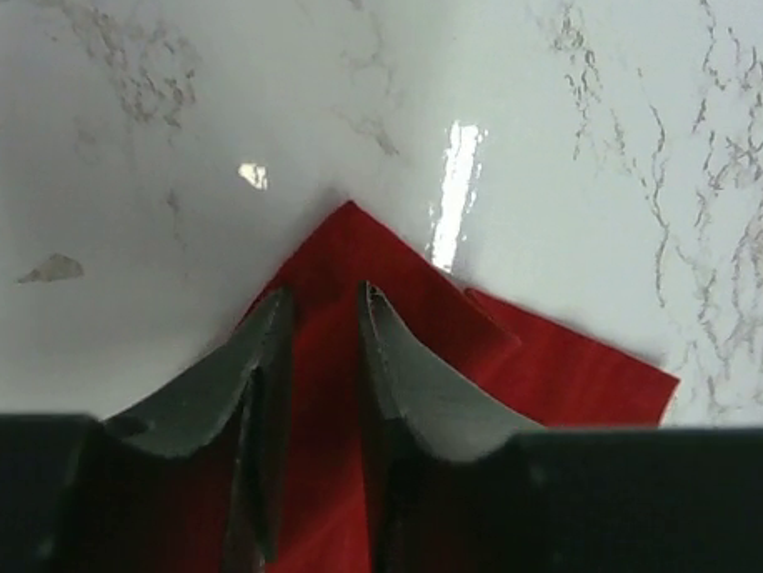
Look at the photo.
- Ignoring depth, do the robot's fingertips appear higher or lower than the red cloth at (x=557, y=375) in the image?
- higher
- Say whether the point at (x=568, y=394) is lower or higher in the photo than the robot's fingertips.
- lower
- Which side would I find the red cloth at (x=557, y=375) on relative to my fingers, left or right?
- right
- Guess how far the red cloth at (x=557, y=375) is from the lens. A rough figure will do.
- 19 cm
